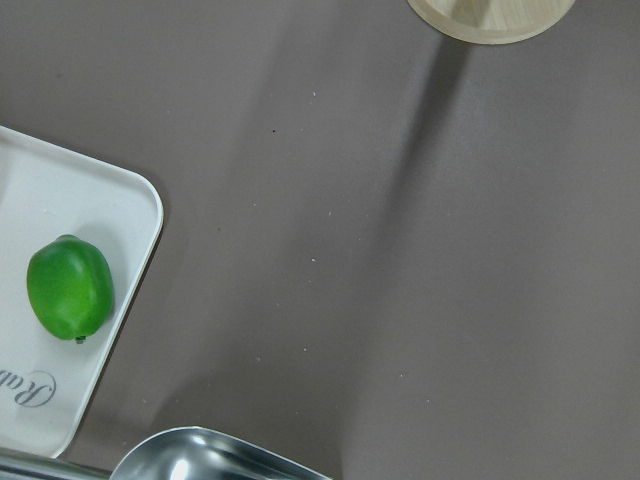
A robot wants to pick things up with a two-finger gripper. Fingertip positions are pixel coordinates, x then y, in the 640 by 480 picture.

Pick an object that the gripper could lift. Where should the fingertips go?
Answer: [[68, 231], [92, 351]]

